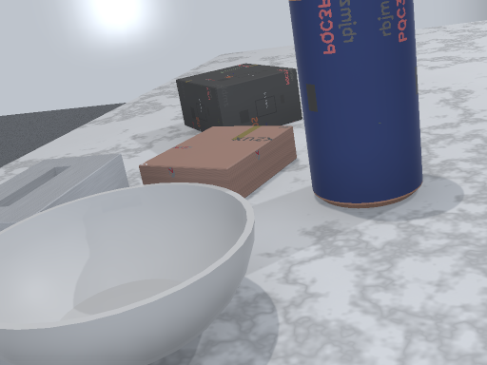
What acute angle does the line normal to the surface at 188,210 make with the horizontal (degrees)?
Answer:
21 degrees
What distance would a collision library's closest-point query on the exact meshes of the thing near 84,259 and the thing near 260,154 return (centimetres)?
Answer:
6.7 cm
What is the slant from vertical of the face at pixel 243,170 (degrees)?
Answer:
0 degrees
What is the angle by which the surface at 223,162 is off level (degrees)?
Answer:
0 degrees
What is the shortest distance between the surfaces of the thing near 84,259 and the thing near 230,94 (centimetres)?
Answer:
21.7 cm
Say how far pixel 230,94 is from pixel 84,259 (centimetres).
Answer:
25.4 cm
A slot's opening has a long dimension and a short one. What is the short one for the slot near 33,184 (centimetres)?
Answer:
1.2 cm
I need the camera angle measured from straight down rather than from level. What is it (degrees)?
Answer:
70 degrees
